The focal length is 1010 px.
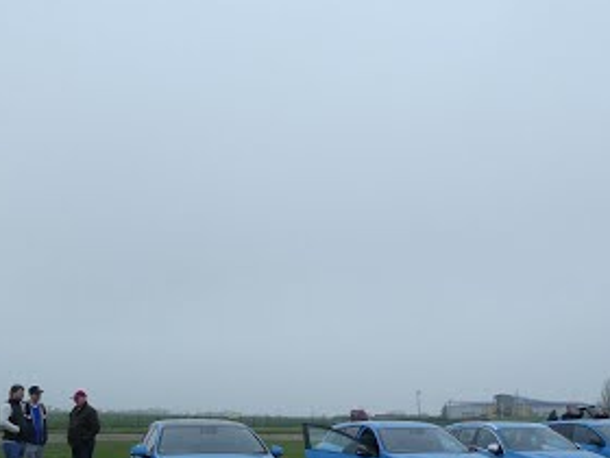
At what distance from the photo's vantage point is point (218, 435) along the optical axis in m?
13.5

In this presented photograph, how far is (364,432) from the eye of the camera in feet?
47.6

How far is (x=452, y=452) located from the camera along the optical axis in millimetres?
14298

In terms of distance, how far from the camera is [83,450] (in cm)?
1611

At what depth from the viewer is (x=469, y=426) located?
16.7 meters

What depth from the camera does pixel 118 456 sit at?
30.3m

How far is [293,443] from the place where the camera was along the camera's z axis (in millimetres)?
40847

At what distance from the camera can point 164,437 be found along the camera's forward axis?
1321 cm

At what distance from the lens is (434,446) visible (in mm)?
14463
